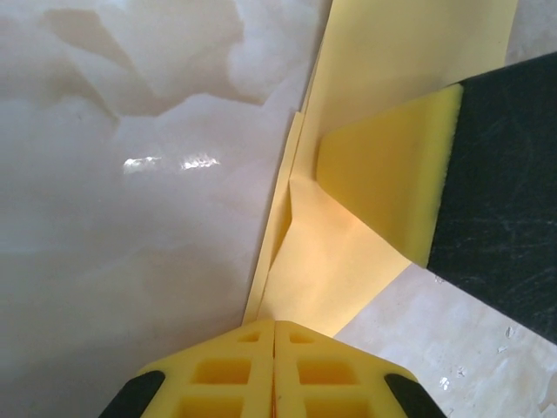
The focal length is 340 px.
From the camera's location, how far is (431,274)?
13.6 cm

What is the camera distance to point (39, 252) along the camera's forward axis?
0.211 ft

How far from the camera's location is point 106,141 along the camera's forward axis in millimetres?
68

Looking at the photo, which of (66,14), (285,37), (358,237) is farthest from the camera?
(358,237)

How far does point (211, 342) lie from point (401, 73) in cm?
10.0

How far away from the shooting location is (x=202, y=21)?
7.5 cm

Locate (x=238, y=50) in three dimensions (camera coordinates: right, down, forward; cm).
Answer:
(-0.8, -3.8, 8.1)

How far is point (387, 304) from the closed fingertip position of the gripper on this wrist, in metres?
0.050

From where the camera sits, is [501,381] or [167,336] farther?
[501,381]

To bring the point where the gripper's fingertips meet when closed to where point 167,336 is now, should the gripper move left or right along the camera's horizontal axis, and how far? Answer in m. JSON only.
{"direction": "left", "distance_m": 0.025}

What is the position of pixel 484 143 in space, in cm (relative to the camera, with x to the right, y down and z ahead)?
(3.4, -1.1, 5.4)

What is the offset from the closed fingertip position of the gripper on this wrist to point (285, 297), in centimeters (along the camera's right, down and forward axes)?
(0.3, -1.0, 0.3)

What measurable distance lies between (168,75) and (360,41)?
0.060m

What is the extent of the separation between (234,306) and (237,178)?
0.108 ft

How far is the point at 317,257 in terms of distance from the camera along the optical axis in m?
0.101

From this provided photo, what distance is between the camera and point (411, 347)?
0.134 metres

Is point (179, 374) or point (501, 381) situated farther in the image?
point (501, 381)

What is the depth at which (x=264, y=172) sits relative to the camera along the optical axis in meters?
0.089

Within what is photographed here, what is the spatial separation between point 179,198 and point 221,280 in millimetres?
23

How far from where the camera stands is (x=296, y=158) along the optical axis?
3.67 inches

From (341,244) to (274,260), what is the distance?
24mm

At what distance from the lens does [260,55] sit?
0.275ft

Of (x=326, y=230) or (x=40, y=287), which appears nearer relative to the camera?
(x=40, y=287)

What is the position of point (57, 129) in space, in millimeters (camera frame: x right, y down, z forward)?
(-40, -15, 63)

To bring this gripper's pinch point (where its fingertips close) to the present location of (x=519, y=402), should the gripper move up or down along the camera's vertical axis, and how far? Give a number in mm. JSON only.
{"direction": "down", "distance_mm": 79}

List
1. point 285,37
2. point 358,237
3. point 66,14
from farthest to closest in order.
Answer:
1. point 358,237
2. point 285,37
3. point 66,14

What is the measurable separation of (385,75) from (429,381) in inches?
4.95
